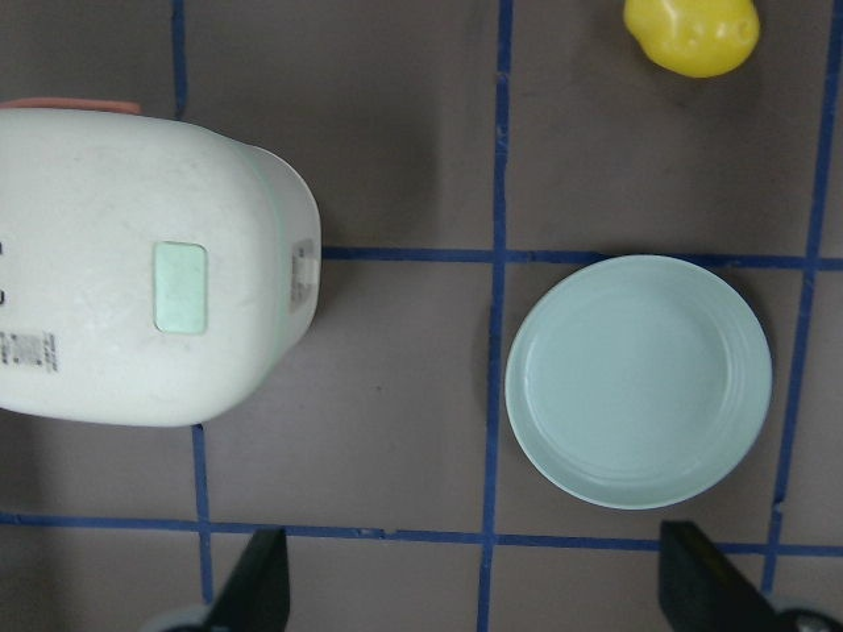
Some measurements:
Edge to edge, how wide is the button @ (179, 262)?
2.4 cm
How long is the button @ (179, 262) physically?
4.4 cm
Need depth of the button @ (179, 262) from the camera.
28.7 cm
